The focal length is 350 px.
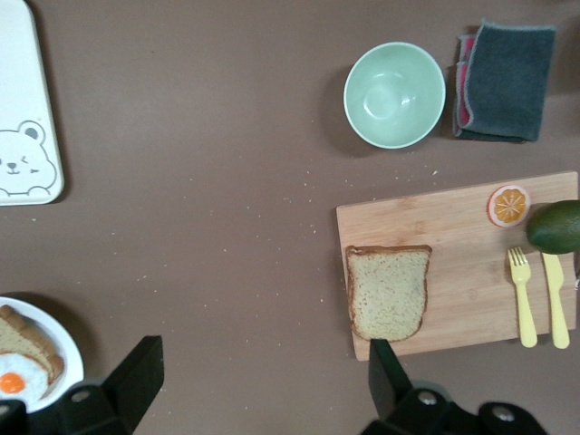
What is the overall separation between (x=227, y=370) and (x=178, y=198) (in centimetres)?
27.7

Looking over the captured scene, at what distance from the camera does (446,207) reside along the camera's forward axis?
47.9 centimetres

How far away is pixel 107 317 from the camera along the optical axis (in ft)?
1.732

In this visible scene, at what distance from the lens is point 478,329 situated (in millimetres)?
518

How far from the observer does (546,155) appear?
1.563 ft

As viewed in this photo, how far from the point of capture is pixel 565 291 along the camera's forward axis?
1.650 ft

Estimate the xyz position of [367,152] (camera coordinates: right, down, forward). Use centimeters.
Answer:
(10.2, -9.0, 47.8)

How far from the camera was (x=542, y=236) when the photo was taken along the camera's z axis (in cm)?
44.1

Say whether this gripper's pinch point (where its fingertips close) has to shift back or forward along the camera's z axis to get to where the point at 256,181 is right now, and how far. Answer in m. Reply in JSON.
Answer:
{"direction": "forward", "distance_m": 0.322}

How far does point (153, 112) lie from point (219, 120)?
0.089 meters

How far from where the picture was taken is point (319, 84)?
459mm

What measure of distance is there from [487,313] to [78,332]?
61.6 centimetres

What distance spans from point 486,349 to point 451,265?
157 millimetres

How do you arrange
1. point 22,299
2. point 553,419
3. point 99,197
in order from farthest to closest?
point 553,419 → point 22,299 → point 99,197

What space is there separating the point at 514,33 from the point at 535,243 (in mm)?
266

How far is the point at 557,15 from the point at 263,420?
2.324 ft

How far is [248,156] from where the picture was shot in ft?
1.569

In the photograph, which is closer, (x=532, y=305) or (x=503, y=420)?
(x=503, y=420)

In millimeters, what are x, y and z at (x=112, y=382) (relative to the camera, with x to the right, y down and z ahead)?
(-59, 54, 114)

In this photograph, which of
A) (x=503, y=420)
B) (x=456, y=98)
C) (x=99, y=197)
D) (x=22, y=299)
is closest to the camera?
(x=503, y=420)

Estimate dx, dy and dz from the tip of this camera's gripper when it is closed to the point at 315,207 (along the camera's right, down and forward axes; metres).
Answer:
(0.044, -0.075, 0.329)

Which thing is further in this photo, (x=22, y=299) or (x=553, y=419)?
(x=553, y=419)

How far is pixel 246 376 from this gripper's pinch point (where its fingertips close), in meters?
0.431

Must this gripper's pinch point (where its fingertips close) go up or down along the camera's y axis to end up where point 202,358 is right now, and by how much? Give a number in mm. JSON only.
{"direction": "down", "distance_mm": 156}

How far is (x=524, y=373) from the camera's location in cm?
54.4

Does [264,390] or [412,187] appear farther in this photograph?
[264,390]

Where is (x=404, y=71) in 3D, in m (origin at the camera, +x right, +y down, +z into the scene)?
(0.138, -0.182, 0.429)
